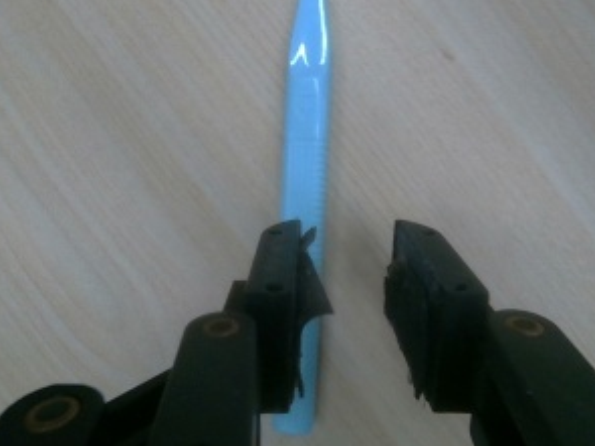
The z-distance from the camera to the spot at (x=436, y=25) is 11.8cm.
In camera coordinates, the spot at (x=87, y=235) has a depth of 13.4cm.
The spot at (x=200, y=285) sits 13.3cm from the camera.
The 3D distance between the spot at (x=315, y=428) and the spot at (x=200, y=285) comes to 5.6cm.
